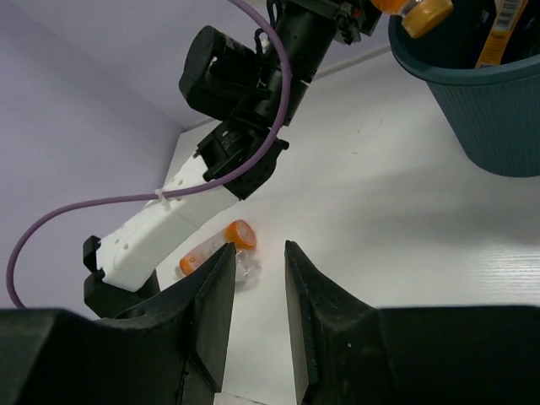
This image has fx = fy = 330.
Find out if the spot at pixel [199, 122] is farther than 1400 mm from the camera
True or false? -> false
Find out if the spot at pixel [259, 196] is farther than 1200 mm from the camera
True or false? -> false
Find out if the spot at pixel [384, 145] is farther than 400 mm from the camera
True or false? -> true
Find out if the spot at pixel [348, 345] is farther than 100 mm from the camera
True or false? -> false
Find out if the spot at pixel [192, 121] is farther than 850 mm from the camera
True or false? -> true
